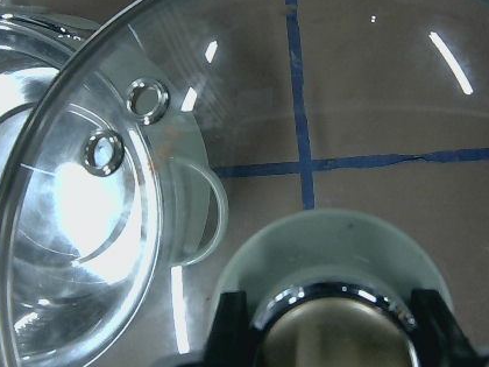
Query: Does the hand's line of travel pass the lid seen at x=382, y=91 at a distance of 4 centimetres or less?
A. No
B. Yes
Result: A.
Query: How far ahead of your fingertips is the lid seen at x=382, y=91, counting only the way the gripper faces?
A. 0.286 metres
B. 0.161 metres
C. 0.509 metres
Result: A.
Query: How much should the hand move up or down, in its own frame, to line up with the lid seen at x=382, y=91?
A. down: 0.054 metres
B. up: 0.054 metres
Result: B.
